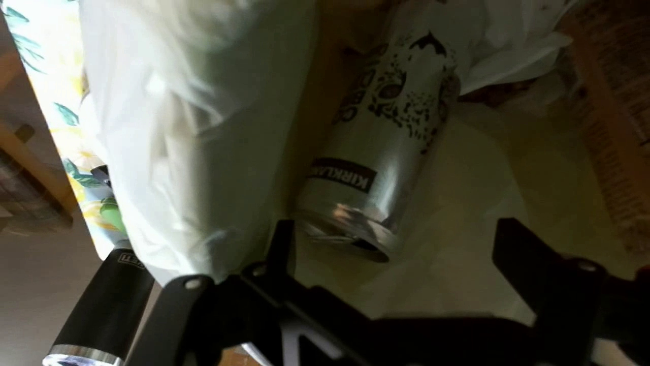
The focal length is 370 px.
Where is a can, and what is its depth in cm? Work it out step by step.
Pixel: (404, 89)
Edge pixels: (339, 247), (424, 21)
Apparent size = √((424 - 339)² + (247 - 21)²) = 241 px
Physical size ≈ 12.1 cm
Distance from the camera = focal length × physical size / apparent size = 370 × 12.1 / 241 = 18.6 cm
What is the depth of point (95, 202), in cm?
49.6
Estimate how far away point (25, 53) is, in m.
0.330
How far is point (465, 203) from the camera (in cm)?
20.0
